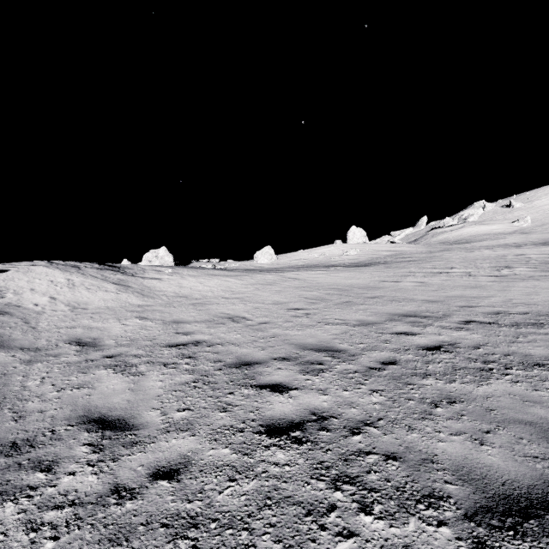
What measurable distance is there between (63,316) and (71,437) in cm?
712

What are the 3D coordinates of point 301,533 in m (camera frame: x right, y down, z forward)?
(0.21, 2.01, 2.13)

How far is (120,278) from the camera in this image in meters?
15.2

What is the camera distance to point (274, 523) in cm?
223

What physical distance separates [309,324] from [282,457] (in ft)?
17.4

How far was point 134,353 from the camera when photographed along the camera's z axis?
6.25m

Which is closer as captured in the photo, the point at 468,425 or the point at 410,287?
the point at 468,425

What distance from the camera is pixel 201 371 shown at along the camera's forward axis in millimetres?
5184

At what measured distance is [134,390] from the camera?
454cm

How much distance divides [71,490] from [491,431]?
449 cm

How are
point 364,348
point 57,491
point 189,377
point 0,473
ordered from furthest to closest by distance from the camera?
point 364,348
point 189,377
point 0,473
point 57,491

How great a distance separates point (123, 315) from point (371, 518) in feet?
30.6

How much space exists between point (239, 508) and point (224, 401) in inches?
70.2

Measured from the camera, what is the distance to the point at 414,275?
17672 millimetres

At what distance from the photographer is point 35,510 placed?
8.00 ft

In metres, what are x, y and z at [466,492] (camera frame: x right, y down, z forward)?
(1.67, 1.90, 2.39)

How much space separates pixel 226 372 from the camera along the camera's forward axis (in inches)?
202

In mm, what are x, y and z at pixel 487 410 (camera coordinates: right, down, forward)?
(2795, 1783, 3600)

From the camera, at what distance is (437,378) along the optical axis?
458 cm

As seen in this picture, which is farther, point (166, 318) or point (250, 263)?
point (250, 263)

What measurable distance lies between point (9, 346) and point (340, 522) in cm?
799

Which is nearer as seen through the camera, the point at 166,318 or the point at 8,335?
the point at 8,335

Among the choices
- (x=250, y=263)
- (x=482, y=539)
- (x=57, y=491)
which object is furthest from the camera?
(x=250, y=263)
